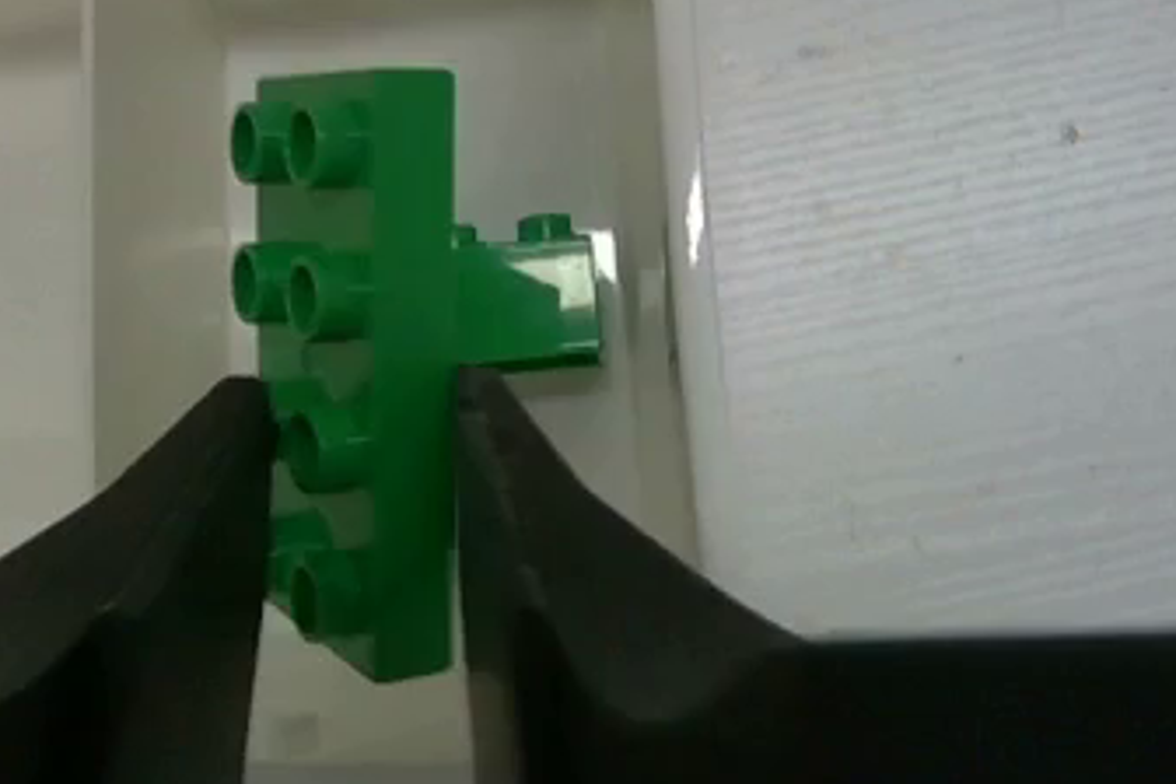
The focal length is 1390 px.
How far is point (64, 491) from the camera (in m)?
0.268
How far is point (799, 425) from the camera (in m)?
0.247
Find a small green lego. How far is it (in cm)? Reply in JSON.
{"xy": [369, 292], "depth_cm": 13.8}
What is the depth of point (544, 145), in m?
0.262
